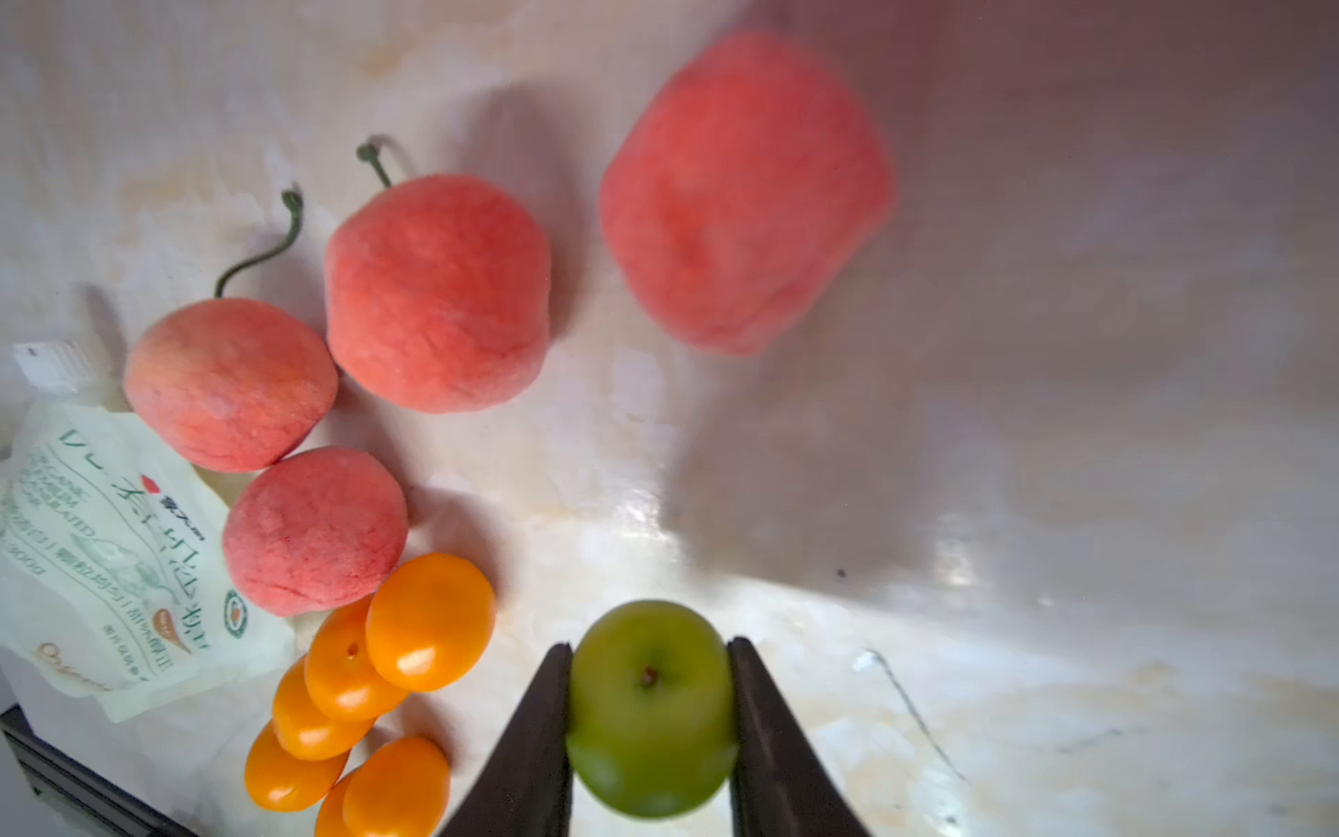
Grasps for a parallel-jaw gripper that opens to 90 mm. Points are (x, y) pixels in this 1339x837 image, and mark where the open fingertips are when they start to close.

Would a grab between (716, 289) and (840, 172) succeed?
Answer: No

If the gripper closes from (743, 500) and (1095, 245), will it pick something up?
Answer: No

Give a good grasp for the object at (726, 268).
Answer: [[646, 86], [868, 342]]

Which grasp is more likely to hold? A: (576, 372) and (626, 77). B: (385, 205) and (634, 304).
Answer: B

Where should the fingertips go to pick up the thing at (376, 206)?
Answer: [[486, 140], [498, 412]]

